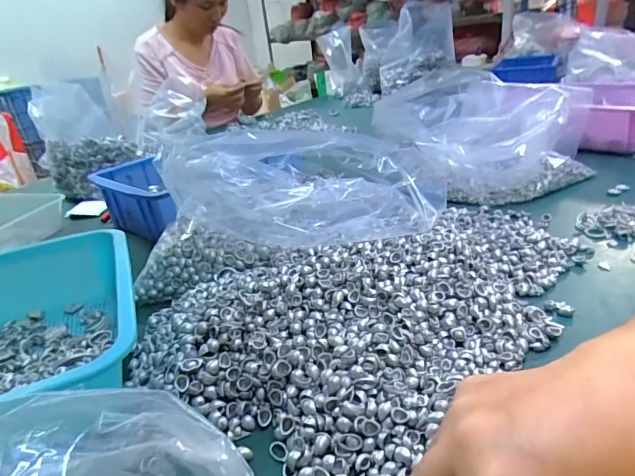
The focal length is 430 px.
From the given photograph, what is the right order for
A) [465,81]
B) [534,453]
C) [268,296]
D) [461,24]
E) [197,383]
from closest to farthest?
[534,453]
[197,383]
[268,296]
[465,81]
[461,24]

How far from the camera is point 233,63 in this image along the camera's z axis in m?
1.571

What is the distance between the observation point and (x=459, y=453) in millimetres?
178

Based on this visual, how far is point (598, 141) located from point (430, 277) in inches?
18.86

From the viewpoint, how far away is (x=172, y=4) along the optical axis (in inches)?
53.03

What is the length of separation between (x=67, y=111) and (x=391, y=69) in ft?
2.714

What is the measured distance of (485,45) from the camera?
208.2 cm

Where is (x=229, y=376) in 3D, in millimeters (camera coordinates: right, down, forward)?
(-65, 103, 321)

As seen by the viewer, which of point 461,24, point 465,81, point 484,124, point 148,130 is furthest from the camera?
point 461,24

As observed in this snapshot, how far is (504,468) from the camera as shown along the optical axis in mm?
164

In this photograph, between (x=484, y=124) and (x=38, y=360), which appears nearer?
(x=38, y=360)

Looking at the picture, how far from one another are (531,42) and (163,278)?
50.36 inches

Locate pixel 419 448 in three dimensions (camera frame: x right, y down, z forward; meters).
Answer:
(0.063, 0.130, 0.268)

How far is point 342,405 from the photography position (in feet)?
0.969

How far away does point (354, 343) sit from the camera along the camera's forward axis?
0.336 m

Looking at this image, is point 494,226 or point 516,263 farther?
point 494,226

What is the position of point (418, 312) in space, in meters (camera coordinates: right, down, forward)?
(0.084, 0.062, 0.361)

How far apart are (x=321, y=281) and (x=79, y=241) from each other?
0.950 feet

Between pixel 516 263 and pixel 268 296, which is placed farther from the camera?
pixel 516 263

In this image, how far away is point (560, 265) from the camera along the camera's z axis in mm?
432

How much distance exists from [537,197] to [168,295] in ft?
1.610

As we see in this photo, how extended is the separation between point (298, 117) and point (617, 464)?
114.3 cm

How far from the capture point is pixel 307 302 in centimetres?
38.1
